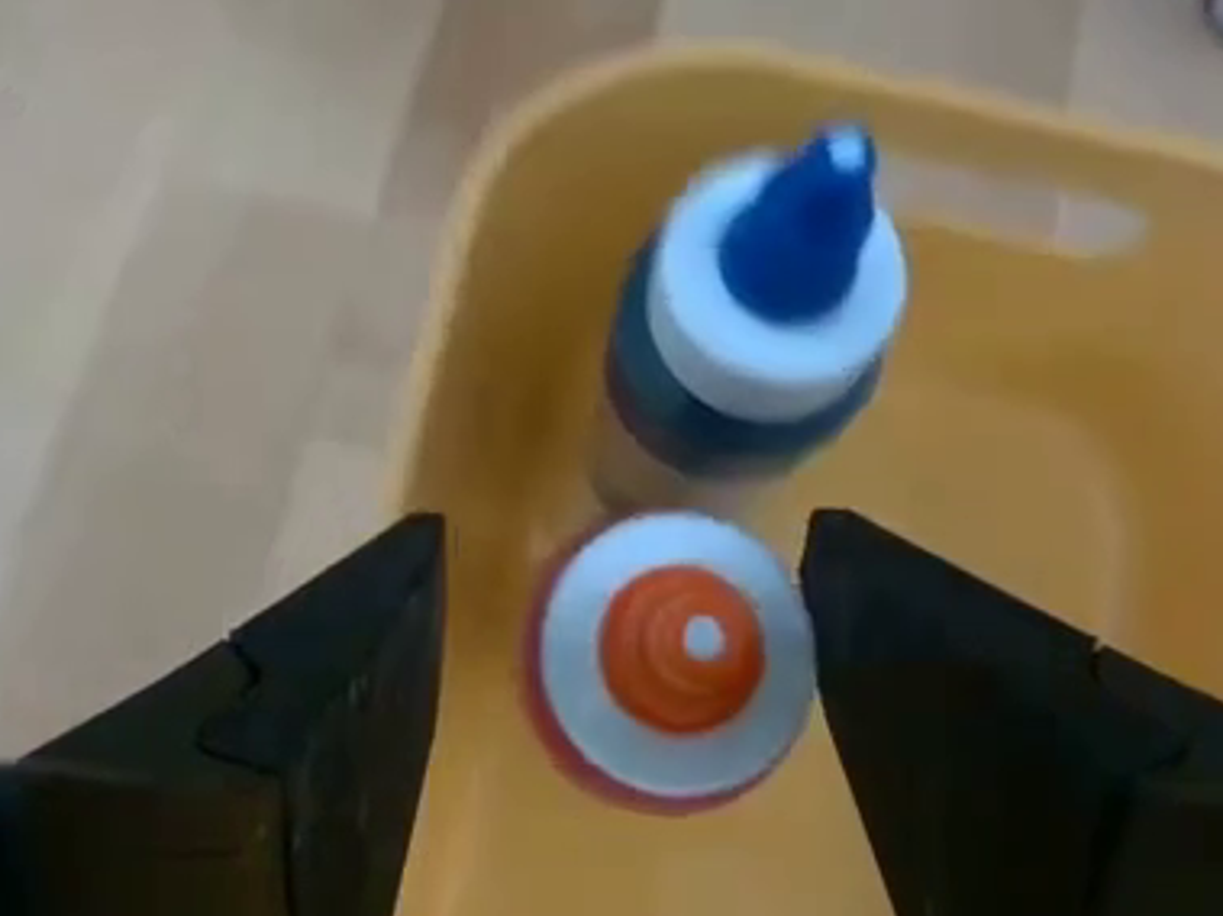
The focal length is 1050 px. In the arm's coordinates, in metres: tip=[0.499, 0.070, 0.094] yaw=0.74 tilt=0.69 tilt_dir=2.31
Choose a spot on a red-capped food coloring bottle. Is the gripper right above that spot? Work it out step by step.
Red-capped food coloring bottle: at (672, 662)
Going straight down, the gripper lands at: (638, 556)
Offset right in the image: about 0.003 m
Offset up in the image: about -0.012 m
Image right, in the arm's axes = (cos(yaw), sin(yaw)) = (cos(0.74), sin(0.74)) = (0.738, 0.674)
Image up, in the arm's axes = (-sin(yaw), cos(yaw)) = (-0.674, 0.738)
Move = offset right * image right + offset up * image up = 0.003 * (0.738, 0.674) + (-0.012) * (-0.674, 0.738) = (0.010, -0.007) m
New position = tip + move = (0.499, 0.070) + (0.010, -0.007) = (0.509, 0.063) m
Distance to move = sqrt(0.010^2 + (-0.007)^2) = 0.012 m
Lined up (within 0.02 m)? 0.012 < 0.02, so yes
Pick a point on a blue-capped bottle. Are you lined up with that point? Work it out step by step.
Blue-capped bottle: at (776, 320)
Going straight down, the gripper lands at: (638, 556)
Offset right in the image: about 0.015 m
Offset up in the image: about 0.024 m
Image right, in the arm's axes = (cos(yaw), sin(yaw)) = (cos(0.74), sin(0.74)) = (0.738, 0.674)
Image up, in the arm's axes = (-sin(yaw), cos(yaw)) = (-0.674, 0.738)
Move = offset right * image right + offset up * image up = 0.015 * (0.738, 0.674) + 0.024 * (-0.674, 0.738) = (-0.005, 0.028) m
New position = tip + move = (0.499, 0.070) + (-0.005, 0.028) = (0.494, 0.098) m
Distance to move = sqrt((-0.005)^2 + 0.028^2) = 0.028 m
Lined up (within 0.02 m)? 0.028 >= 0.02, so no
